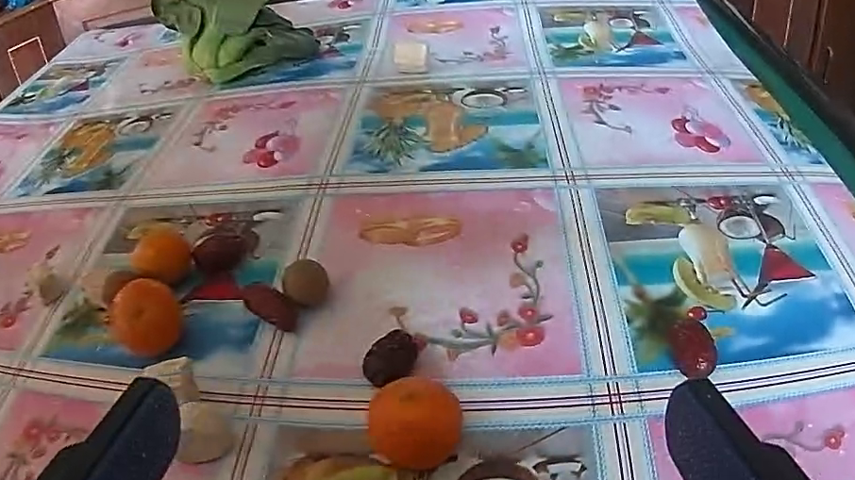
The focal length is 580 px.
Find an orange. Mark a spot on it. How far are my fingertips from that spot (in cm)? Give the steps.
Where the fingertips would meet: pixel (427, 373), depth ≈ 12.9 cm
Orange: pixel (410, 416), depth ≈ 18.6 cm
Forward = object depth - fingertip depth = 18.6 - 12.9 = 5.7 cm
Right of the fingertips ≈ -0.5 cm
Down from the fingertips ≈ 3.1 cm
Distance = √(forward² + right² + down²) = √(5.7² + (-0.5)² + 3.1²) = 6.5 cm
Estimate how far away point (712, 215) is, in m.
0.288
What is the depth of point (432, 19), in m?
0.544
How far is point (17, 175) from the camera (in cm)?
40.7
